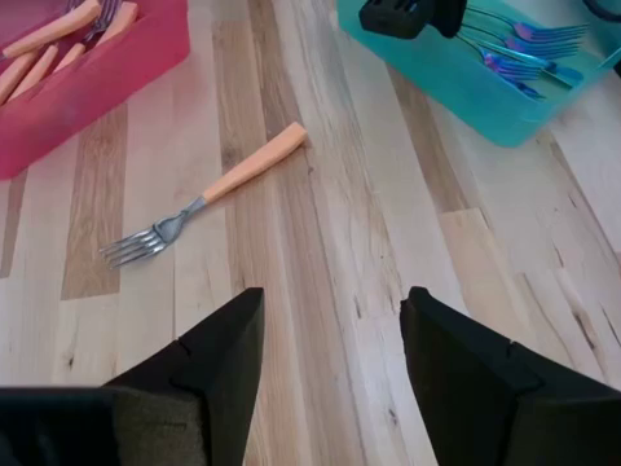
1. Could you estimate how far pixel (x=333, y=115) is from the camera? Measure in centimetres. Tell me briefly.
The camera sees pixel (x=333, y=115) at a depth of 40.6 centimetres.
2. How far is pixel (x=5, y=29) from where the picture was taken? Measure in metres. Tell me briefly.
The camera is separated from pixel (x=5, y=29) by 0.441 metres.
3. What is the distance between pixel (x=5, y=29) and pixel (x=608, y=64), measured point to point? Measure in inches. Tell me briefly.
Measured point to point, pixel (x=5, y=29) and pixel (x=608, y=64) are 23.9 inches apart.
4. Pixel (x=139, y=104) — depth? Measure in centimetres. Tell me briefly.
The z-distance from the camera to pixel (x=139, y=104) is 41.1 centimetres.
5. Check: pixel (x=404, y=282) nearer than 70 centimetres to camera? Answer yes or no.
yes
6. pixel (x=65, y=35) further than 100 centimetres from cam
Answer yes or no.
no
